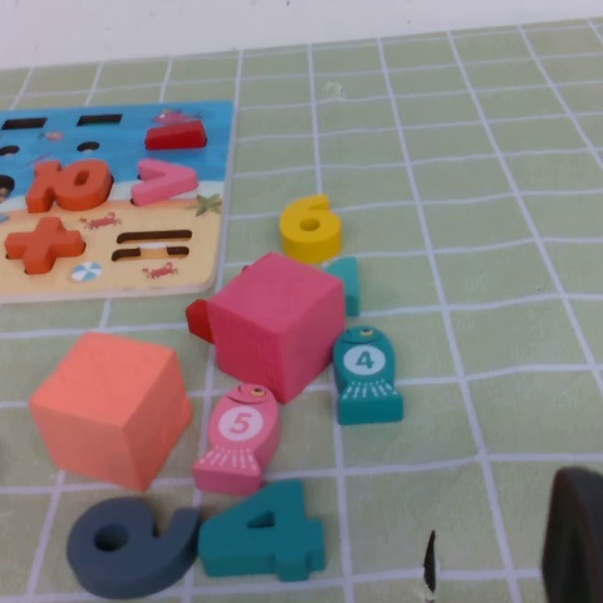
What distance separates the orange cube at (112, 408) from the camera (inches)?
9.6 inches.
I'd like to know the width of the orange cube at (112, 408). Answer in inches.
2.1 inches.
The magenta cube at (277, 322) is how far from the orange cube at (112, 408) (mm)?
63 millimeters.
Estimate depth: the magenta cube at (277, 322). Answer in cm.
26.6 centimeters.
